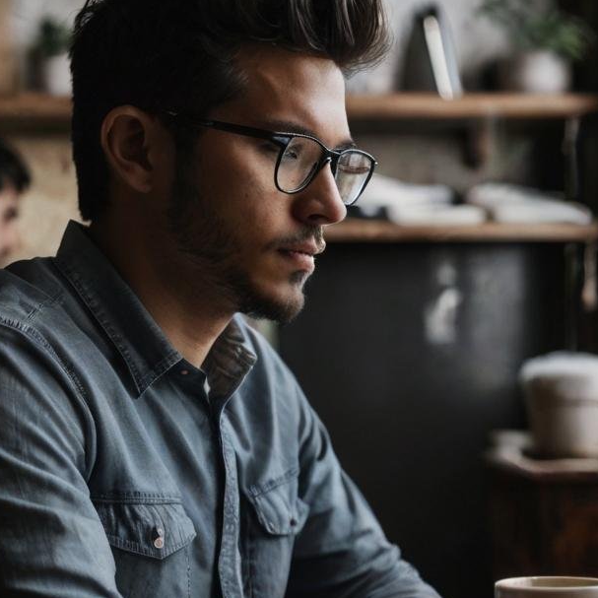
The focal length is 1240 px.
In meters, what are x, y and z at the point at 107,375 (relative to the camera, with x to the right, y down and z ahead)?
(-0.20, 0.08, 1.32)

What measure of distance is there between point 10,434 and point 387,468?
2.73 meters

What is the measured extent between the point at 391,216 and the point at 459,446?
0.75 meters

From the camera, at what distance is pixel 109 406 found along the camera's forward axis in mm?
1292

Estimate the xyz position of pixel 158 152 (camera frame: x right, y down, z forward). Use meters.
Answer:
(-0.17, -0.17, 1.49)

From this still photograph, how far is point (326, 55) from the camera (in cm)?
148

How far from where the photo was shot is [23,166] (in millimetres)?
3744

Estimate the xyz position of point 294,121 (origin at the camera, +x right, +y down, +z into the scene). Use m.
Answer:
(-0.01, -0.20, 1.43)

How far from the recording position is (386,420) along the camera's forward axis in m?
3.79

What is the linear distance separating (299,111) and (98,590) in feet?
2.02

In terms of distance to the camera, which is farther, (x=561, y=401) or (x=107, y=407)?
(x=561, y=401)

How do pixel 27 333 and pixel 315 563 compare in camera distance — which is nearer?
pixel 27 333

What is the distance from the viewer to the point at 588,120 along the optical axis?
3.84 m

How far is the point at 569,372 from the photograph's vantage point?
3.00 m

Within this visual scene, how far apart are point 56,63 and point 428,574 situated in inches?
75.1

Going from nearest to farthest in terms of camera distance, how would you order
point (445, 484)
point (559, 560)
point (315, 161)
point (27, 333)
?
1. point (27, 333)
2. point (315, 161)
3. point (559, 560)
4. point (445, 484)

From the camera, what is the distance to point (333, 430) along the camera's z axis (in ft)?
12.4

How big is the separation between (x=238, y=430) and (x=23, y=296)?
1.18ft

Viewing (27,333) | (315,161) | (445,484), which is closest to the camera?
(27,333)

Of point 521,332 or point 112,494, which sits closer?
point 112,494

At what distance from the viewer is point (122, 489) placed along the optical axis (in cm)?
128

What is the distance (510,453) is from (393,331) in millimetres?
703

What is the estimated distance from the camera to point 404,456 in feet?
12.4
